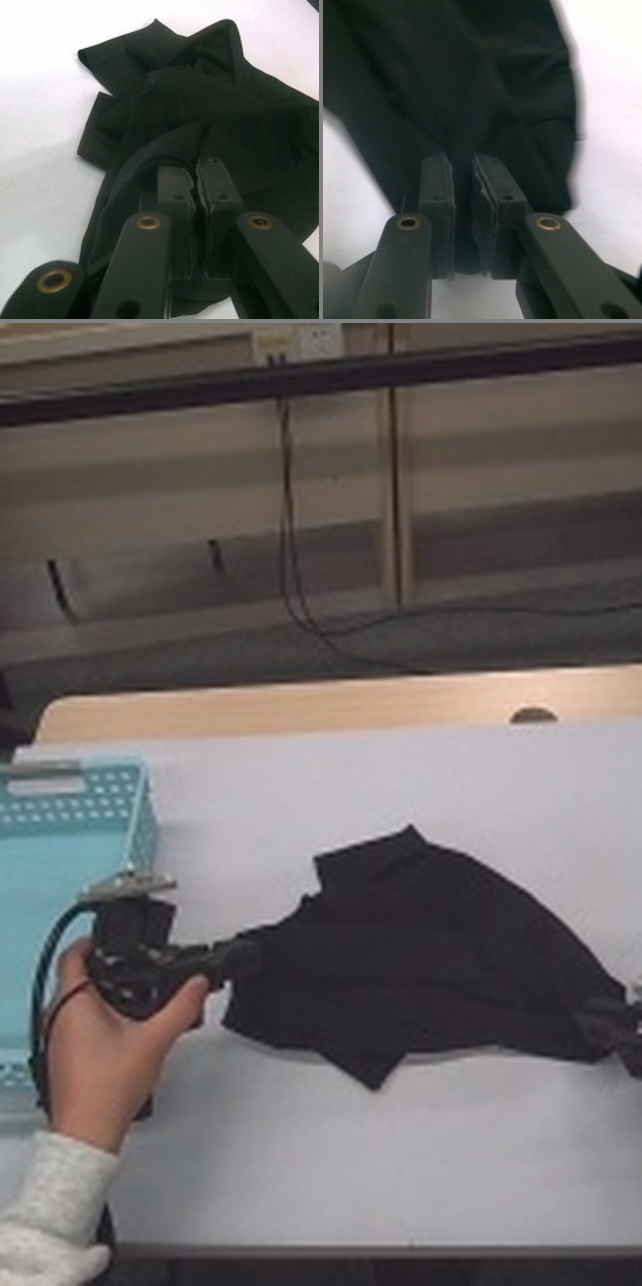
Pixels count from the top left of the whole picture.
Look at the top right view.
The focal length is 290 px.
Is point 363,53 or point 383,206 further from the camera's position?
point 363,53

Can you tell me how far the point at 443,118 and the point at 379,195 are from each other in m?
0.04

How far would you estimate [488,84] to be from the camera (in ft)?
0.47

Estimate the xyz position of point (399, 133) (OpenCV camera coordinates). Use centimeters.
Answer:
(-3.7, -1.2, 12.4)

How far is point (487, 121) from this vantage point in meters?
0.13

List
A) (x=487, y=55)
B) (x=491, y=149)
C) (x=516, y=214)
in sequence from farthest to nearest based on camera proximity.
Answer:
(x=487, y=55) → (x=491, y=149) → (x=516, y=214)

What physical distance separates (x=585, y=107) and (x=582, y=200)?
0.196 ft

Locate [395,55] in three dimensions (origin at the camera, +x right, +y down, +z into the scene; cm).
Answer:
(-4.6, -5.5, 14.7)

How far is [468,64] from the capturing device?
14.9cm

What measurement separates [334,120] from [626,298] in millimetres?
142

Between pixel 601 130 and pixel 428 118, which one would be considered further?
pixel 601 130

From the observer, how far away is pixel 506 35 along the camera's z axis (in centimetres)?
18.2

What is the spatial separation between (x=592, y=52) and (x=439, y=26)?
0.10 metres

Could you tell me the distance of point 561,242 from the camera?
0.07 metres

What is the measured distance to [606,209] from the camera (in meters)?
0.14

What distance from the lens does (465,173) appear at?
0.364ft

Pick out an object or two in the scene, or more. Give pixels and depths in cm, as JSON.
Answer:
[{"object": "cloth", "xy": [432, 85], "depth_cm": 13.9}]

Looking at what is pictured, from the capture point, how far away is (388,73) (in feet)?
0.47
